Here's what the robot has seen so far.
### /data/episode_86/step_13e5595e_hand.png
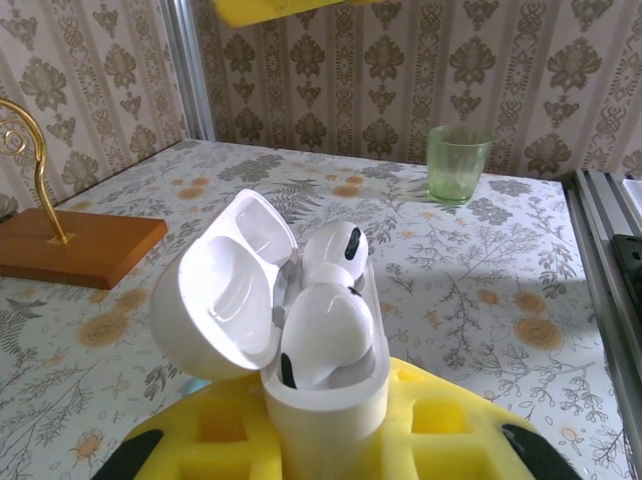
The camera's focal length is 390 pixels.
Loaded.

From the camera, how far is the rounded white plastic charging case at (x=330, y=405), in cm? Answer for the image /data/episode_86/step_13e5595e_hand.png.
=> Looks like 5.6 centimeters.
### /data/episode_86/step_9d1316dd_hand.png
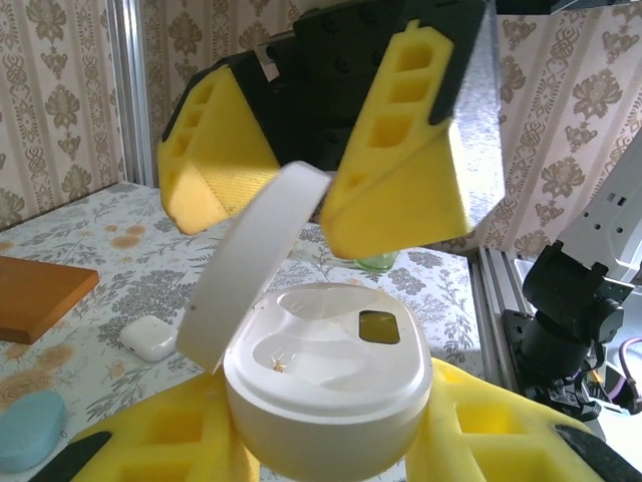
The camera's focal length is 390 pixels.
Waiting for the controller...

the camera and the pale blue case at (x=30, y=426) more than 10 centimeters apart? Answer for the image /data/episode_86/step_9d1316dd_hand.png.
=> yes
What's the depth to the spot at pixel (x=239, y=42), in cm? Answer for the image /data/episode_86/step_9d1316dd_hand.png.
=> 69.7 centimeters or so.
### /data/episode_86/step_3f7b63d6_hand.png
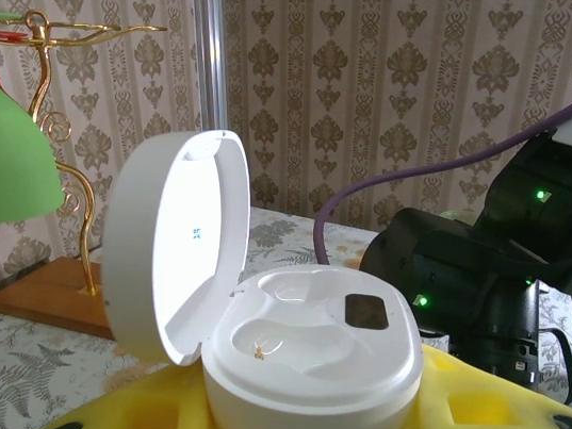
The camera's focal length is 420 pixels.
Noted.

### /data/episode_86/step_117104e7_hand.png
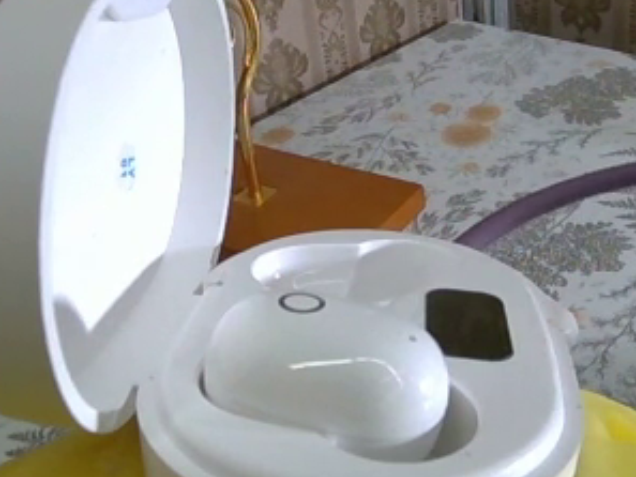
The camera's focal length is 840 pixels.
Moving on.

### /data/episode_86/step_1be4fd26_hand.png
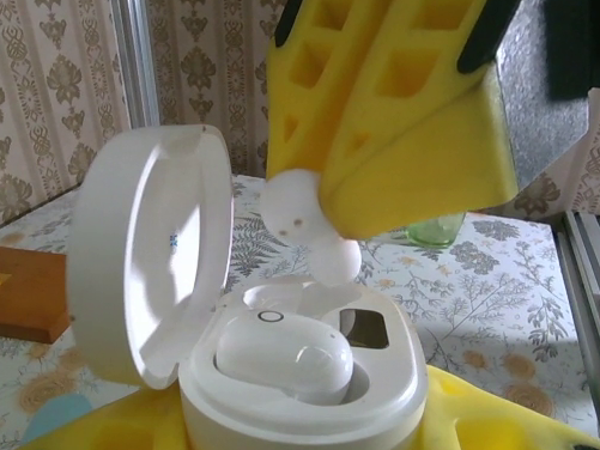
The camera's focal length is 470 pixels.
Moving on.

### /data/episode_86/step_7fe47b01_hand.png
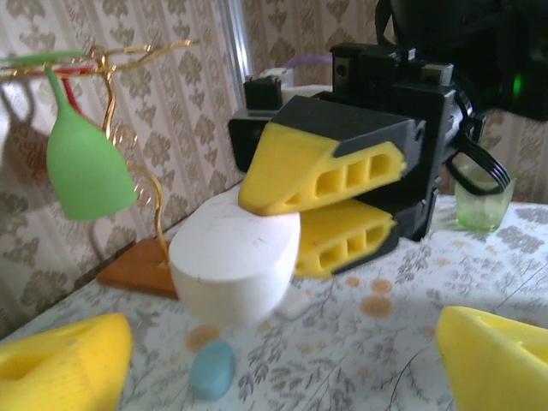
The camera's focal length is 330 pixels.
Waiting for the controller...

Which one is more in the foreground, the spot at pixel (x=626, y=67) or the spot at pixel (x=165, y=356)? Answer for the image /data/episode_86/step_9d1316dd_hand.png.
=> That's the spot at pixel (x=165, y=356).
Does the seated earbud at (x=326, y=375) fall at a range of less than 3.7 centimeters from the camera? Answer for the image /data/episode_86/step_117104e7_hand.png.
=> no
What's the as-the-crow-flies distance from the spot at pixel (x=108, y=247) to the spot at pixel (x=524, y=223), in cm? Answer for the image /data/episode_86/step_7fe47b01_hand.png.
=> Around 71.0 centimeters, point to point.
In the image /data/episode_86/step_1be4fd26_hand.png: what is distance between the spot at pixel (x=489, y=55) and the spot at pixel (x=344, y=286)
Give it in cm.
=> Somewhere around 5.4 centimeters.
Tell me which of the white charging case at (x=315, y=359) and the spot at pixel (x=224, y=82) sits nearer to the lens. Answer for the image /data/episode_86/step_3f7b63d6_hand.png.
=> That's the white charging case at (x=315, y=359).
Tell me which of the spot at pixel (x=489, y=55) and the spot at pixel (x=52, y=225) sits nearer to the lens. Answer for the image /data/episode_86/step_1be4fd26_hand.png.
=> It's the spot at pixel (x=489, y=55).
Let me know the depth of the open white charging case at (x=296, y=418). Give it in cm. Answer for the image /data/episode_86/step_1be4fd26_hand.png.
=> Roughly 5.9 centimeters from the viewpoint.
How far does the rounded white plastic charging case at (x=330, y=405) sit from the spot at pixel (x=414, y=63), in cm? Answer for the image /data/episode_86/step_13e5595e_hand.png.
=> I get 67.8 centimeters.
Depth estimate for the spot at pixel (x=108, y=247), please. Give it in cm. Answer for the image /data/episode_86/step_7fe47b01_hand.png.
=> 60.3 centimeters from the camera.
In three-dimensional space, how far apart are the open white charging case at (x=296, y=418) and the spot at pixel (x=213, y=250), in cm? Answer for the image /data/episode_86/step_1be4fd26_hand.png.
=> It's about 5.4 centimeters.
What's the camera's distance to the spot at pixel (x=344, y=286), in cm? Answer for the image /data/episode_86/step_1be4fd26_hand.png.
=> 10.3 centimeters, roughly.
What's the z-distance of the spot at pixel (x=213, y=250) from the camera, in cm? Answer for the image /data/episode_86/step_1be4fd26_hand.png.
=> It's 10.6 centimeters away.
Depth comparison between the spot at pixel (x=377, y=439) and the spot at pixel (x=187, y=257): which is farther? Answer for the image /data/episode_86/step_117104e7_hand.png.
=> My answer is the spot at pixel (x=187, y=257).
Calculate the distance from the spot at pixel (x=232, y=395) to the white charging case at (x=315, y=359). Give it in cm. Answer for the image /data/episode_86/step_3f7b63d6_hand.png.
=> I'd say 1.5 centimeters.
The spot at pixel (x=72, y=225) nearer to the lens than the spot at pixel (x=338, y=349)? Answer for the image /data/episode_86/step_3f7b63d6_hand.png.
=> no
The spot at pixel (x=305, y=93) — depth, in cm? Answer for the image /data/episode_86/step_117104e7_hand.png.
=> It's about 79.7 centimeters away.
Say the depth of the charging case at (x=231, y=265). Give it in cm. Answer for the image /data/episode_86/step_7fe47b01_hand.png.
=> Somewhere near 9.9 centimeters.
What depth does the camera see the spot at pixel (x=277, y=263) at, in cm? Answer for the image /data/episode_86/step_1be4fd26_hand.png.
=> Looks like 55.9 centimeters.
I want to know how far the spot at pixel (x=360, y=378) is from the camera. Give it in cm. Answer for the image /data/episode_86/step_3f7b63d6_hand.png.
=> Looks like 6.2 centimeters.
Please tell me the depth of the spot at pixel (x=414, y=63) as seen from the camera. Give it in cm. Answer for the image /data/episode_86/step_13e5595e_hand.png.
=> The depth is 63.8 centimeters.
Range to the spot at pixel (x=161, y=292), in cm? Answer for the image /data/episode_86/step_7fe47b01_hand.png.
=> Roughly 49.4 centimeters from the viewpoint.
